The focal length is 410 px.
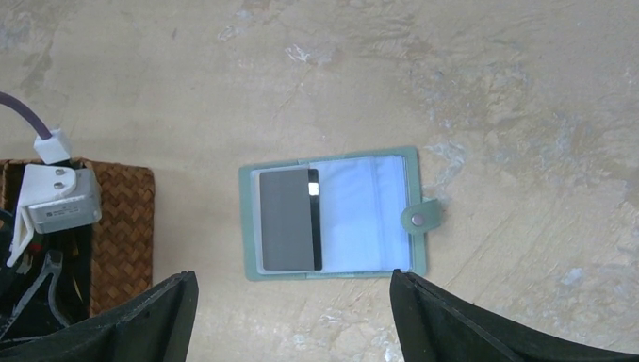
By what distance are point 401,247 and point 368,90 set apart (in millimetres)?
136

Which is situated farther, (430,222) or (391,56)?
(391,56)

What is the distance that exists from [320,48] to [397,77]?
7.5 cm

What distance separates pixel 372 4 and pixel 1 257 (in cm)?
35.4

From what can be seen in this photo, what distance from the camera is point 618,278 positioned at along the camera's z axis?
297 mm

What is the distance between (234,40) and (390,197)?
0.707 ft

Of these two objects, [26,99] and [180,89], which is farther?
[26,99]

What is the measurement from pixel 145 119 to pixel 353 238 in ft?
0.827

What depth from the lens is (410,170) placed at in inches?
13.26

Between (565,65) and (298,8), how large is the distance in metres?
0.226

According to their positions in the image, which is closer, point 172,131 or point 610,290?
point 610,290

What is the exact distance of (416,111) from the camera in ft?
1.129

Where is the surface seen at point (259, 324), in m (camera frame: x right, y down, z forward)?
(-0.055, 0.132, 0.371)

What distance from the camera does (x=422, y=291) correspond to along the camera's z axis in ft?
0.393

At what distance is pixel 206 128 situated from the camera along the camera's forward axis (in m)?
0.398

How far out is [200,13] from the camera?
1.342ft

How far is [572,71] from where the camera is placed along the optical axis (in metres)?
0.314

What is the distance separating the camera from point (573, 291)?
0.999 ft

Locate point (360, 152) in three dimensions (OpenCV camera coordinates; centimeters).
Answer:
(3.5, -2.5, 35.6)

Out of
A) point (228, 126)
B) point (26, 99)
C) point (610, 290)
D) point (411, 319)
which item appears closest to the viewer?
point (411, 319)

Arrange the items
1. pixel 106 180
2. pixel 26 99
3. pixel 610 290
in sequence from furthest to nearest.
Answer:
pixel 26 99 → pixel 106 180 → pixel 610 290

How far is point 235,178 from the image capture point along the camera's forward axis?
15.22 inches

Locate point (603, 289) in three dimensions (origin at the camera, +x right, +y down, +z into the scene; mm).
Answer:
(204, 78, 299)
